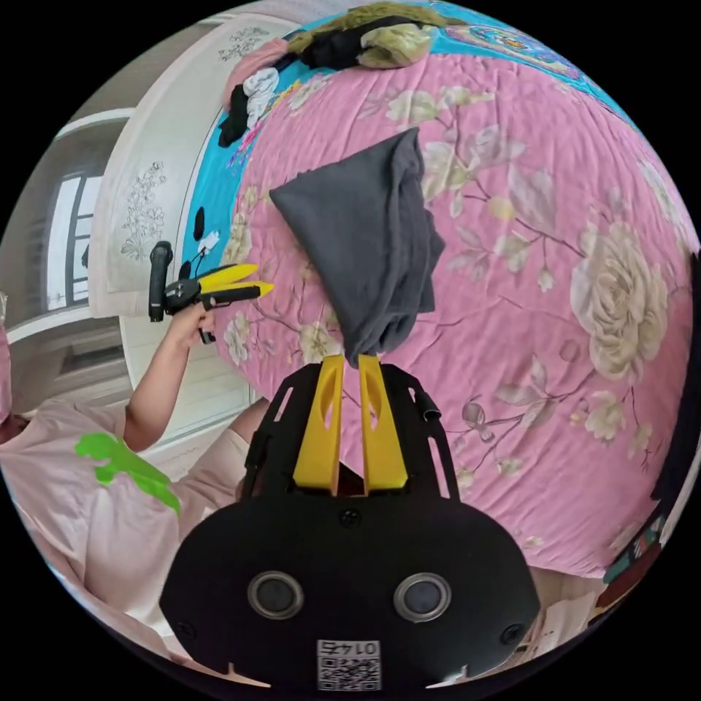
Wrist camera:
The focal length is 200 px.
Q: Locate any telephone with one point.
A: not visible
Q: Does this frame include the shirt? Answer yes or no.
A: yes
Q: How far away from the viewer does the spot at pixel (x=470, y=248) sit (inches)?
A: 6.3
